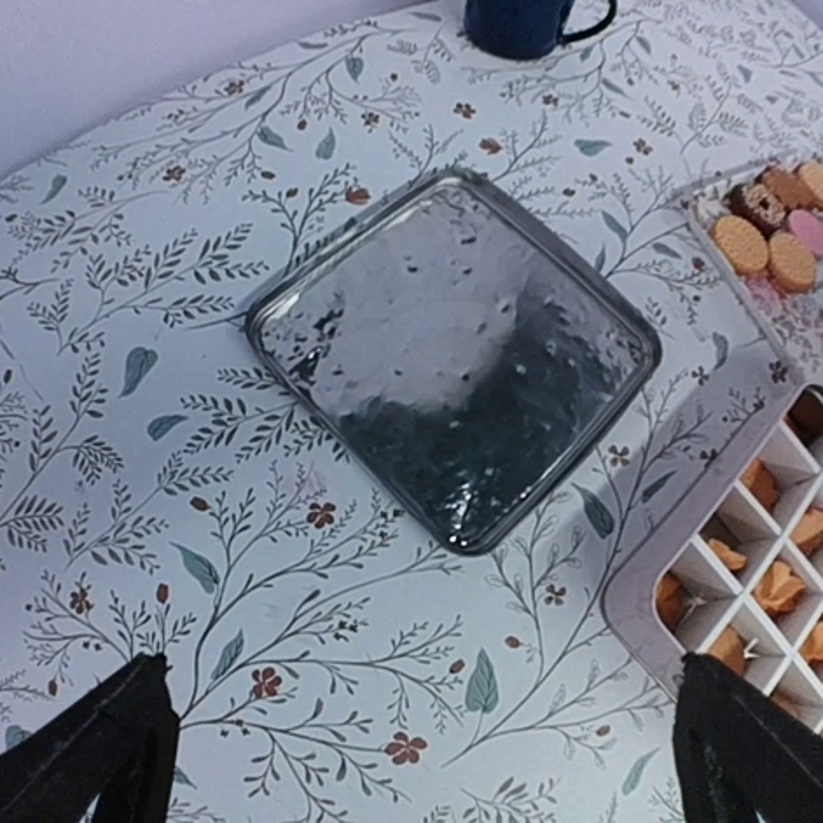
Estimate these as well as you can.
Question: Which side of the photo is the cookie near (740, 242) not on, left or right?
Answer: left

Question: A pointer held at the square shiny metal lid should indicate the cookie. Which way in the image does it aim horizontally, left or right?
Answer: right

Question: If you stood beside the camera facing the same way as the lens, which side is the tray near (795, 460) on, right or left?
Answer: right

